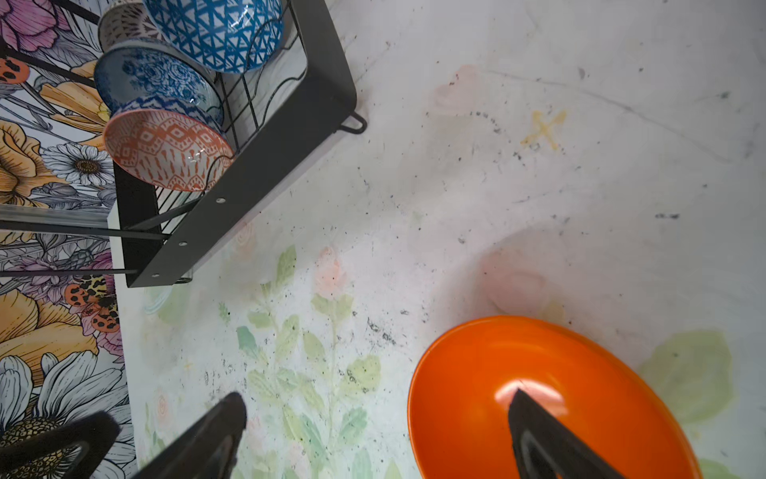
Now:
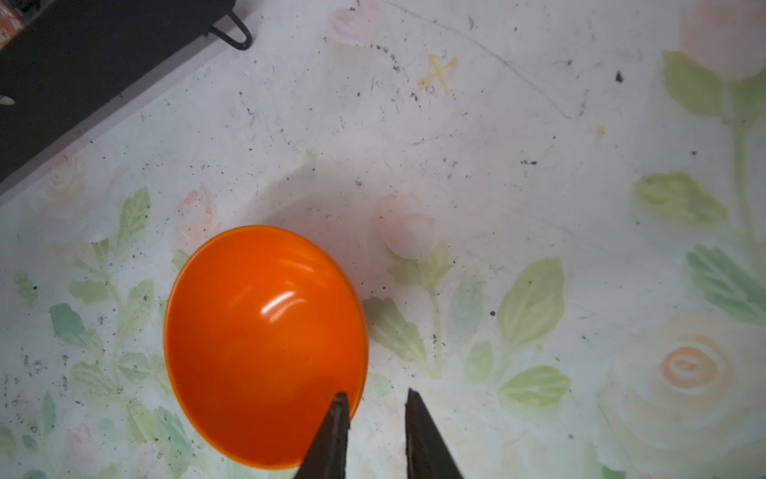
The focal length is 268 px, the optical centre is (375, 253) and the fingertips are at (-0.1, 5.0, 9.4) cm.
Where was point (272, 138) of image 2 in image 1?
[384, 203]
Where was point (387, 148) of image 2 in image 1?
[490, 207]
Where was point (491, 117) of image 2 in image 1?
[611, 169]
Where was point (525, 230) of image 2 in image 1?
[665, 292]
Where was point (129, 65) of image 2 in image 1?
[287, 164]
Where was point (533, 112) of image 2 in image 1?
[670, 159]
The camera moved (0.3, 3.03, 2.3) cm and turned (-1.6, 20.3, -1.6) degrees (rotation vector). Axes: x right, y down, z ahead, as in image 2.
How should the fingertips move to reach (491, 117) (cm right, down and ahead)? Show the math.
Match in image 1: (611, 169)
Lens distortion: small
With the camera's turn undone = (611, 169) rotated by (1.6, -20.3, 1.6) degrees = (481, 182)
Parallax in y = 182 - 117 = 65 px
Pixels from centre = 182 - 253 = -71 px
Depth = (focal length · move down - pixels from centre · move ahead) / parallax = (268 · 3.03 - (-71) · 2.3) / 65 = (812.04 - (-163.3)) / 65 = 975.34 / 65 = 15.0 cm
Right of the camera ≈ 6.5 cm
Down from the camera ≈ -7.1 cm
From the fingertips = (right, down, depth) - fingertips = (6.5, -7.1, 15.0) - (-0.1, 5.0, 9.4) = (6.6, -12.1, 5.6) cm
Between the fingers? no
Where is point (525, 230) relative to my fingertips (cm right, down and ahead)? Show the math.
Match in image 1: (665, 292)
Lens distortion: small, but non-square pixels can throw off triangulation
Depth by eye ≈ 15.6 cm
Right of the camera = (x - centre x) · depth / focal length = (525 - 375) · 15.6 / 268 = 8.7 cm
Down from the camera = (y - centre y) · depth / focal length = (230 - 253) · 15.6 / 268 = -1.3 cm
From the fingertips = (right, down, depth) - fingertips = (8.7, -1.3, 15.6) - (-0.1, 5.0, 9.4) = (8.8, -6.3, 6.2) cm
Between the fingers? no
